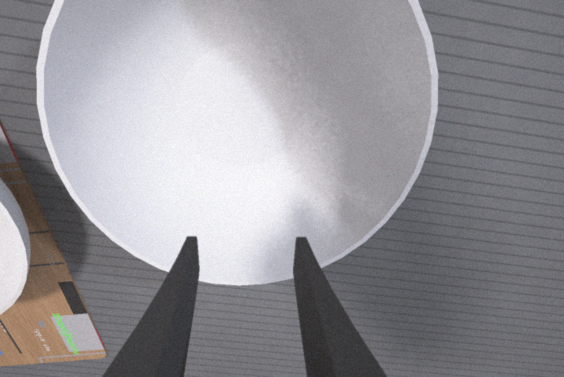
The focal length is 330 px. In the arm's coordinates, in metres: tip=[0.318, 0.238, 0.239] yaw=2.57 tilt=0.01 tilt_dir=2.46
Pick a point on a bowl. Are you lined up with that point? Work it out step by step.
Bowl: at (237, 124)
Going straight down, the gripper lands at: (246, 108)
Error right in the image ~ -0.006 m
Error up in the image ~ -0.011 m
Image right, in the arm's axes = (cos(yaw), sin(yaw)) = (cos(2.57), sin(2.57)) = (-0.841, 0.541)
Image up, in the arm's axes = (-sin(yaw), cos(yaw)) = (-0.541, -0.841)
Move = error right * image right + error up * image up = -0.006 * (-0.841, 0.541) + (-0.011) * (-0.541, -0.841) = (0.011, 0.006) m
Goal = tip + move = (0.318, 0.238) + (0.011, 0.006) = (0.329, 0.244) m
Length of the move = sqrt(0.011**2 + 0.006**2) = 0.013 m
Lined up (within 0.02 m)? 0.013 < 0.02, so yes
